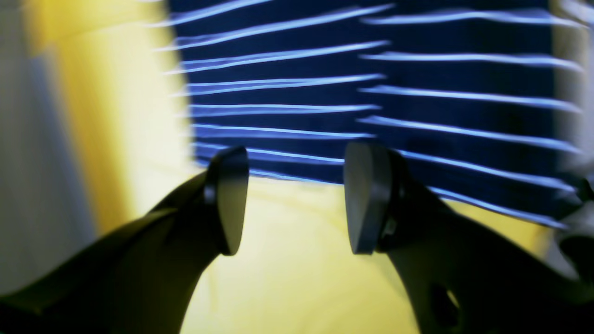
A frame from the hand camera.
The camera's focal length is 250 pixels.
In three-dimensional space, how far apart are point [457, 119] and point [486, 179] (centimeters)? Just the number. 5.5
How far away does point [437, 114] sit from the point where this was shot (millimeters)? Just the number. 201
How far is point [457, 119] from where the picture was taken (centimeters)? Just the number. 19.6
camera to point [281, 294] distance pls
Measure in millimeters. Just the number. 358
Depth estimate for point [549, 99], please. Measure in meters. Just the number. 0.169
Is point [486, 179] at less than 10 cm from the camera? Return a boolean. false
